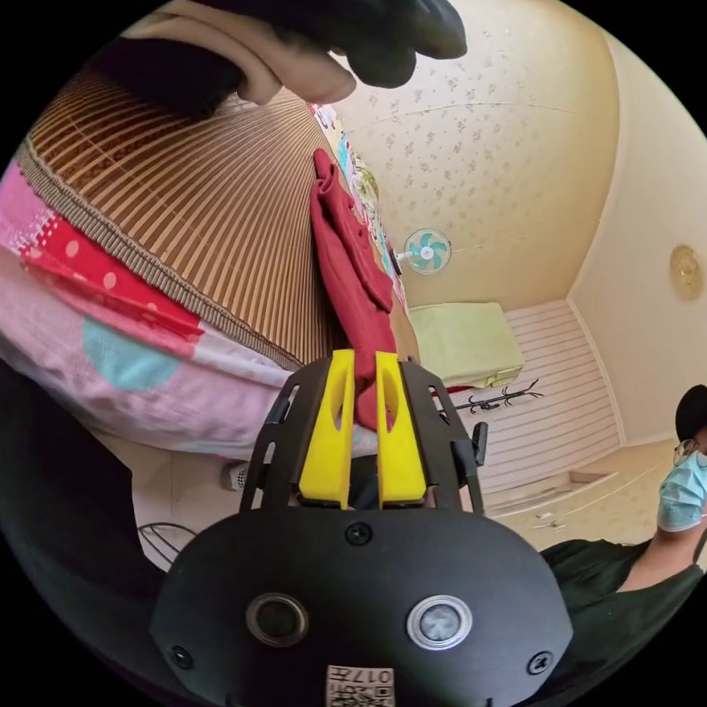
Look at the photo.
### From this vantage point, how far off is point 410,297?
2405 millimeters, roughly.

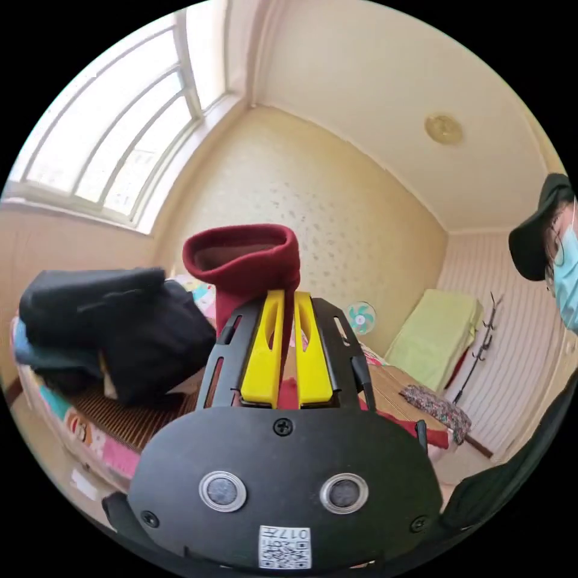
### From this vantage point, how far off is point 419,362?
1718 millimeters, roughly.

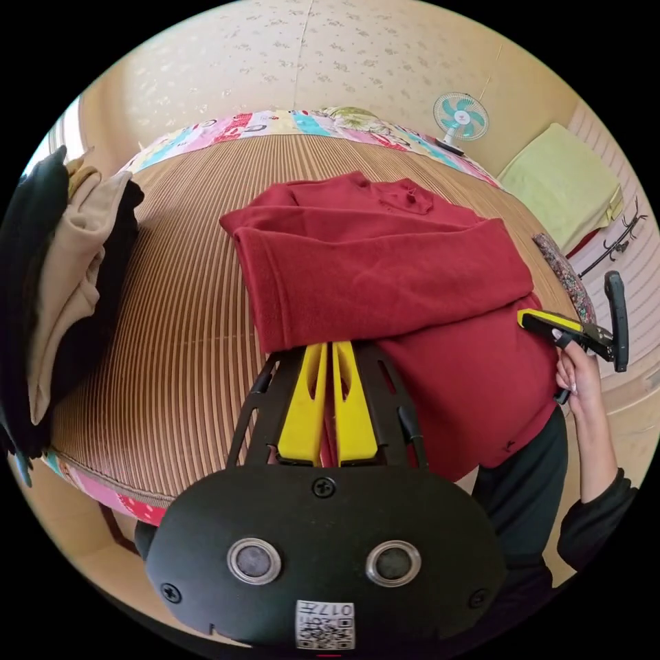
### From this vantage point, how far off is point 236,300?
172 millimeters, roughly.

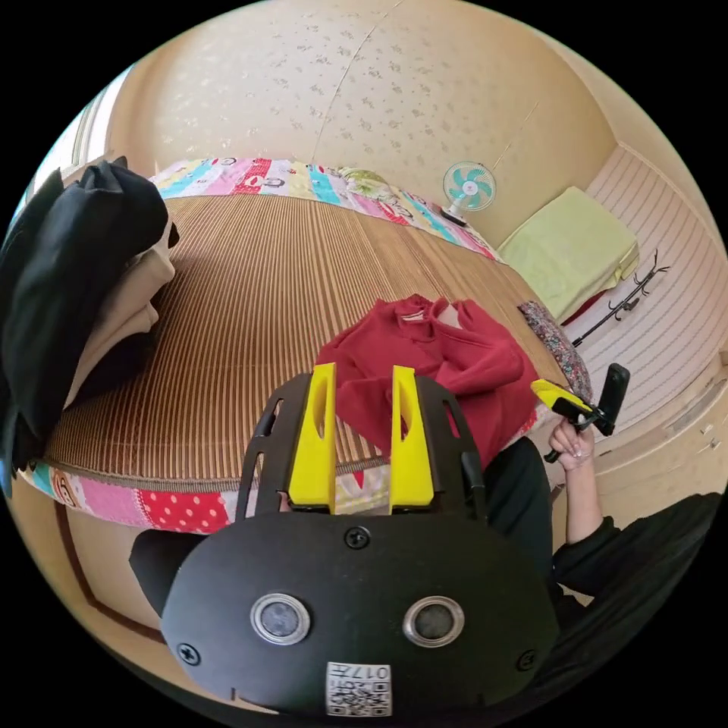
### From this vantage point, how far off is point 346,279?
417 millimeters, roughly.

